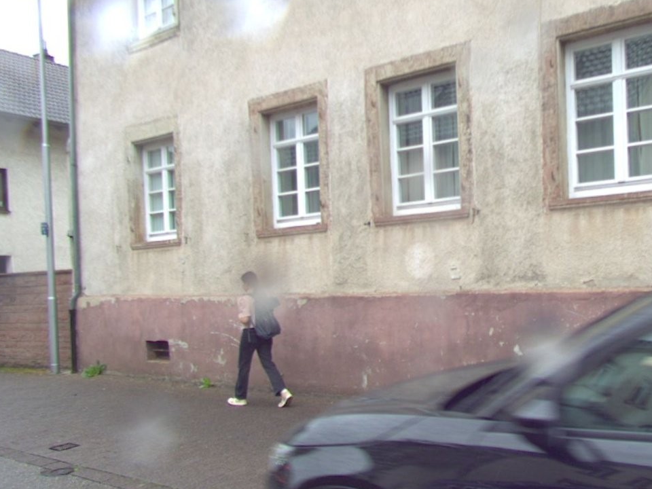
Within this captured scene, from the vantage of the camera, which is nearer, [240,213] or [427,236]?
[427,236]

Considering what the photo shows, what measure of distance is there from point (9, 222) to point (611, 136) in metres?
19.9

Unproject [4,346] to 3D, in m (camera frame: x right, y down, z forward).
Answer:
(-5.80, 1.85, 13.39)

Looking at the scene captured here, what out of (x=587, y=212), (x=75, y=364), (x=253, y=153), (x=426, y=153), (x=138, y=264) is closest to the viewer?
(x=587, y=212)

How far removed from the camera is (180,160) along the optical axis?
33.0 ft

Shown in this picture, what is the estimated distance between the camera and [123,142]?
438 inches

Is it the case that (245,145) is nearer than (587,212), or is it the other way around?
(587,212)

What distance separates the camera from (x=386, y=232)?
7.47 meters

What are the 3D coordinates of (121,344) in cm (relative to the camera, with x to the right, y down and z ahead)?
(-308, 151, 1093)

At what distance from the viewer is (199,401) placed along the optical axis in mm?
9037

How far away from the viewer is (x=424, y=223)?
7122 millimetres

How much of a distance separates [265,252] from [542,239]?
12.6 ft

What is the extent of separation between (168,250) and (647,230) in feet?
22.7

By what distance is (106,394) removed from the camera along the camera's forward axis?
9.50m

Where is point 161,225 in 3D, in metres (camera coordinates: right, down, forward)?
(-2.46, -0.26, 10.91)

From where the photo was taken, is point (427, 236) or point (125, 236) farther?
point (125, 236)

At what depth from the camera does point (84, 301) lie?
1172cm

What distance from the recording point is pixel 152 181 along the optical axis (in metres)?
11.1

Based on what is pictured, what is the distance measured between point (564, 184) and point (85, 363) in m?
8.62

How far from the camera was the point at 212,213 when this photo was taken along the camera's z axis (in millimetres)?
9561

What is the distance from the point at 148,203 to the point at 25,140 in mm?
13537

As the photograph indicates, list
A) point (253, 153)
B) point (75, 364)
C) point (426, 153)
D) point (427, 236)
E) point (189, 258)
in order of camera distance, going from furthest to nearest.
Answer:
point (75, 364), point (189, 258), point (253, 153), point (426, 153), point (427, 236)

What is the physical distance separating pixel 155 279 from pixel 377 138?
4494 millimetres
